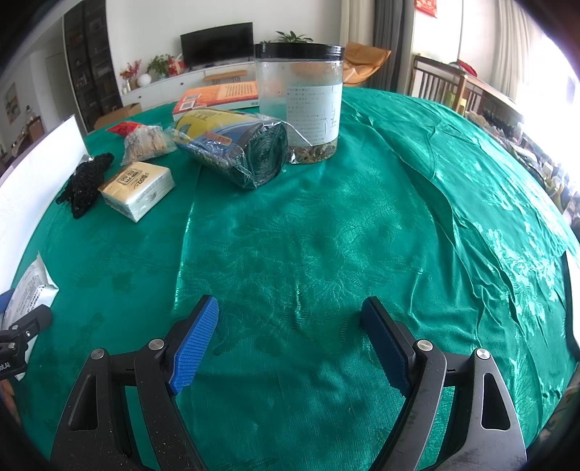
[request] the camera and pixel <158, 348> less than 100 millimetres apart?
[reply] yes
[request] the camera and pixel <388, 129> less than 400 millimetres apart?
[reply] yes
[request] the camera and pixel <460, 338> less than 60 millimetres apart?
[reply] no
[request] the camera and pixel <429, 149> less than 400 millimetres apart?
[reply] yes
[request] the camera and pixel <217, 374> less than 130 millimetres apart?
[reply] yes
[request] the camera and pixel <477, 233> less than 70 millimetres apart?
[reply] no
